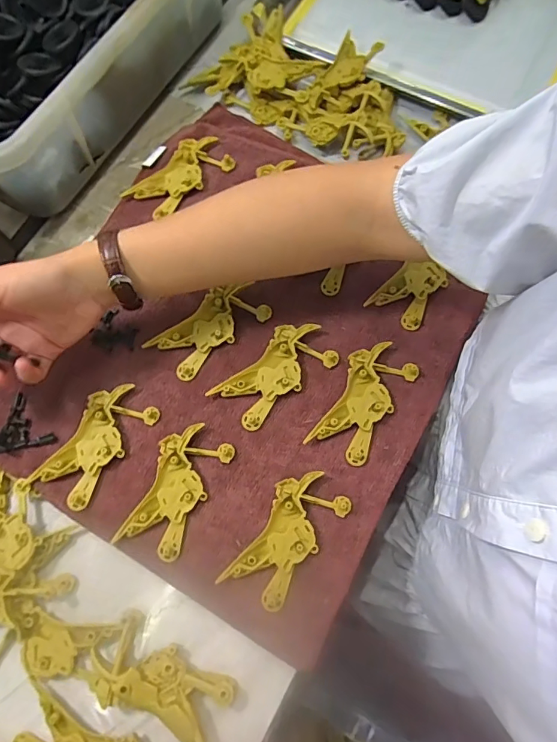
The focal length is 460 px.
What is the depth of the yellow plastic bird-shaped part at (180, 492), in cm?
35.5
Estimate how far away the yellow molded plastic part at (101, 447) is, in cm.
36.5
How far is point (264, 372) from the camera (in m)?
0.376
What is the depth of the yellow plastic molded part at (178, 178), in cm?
45.0
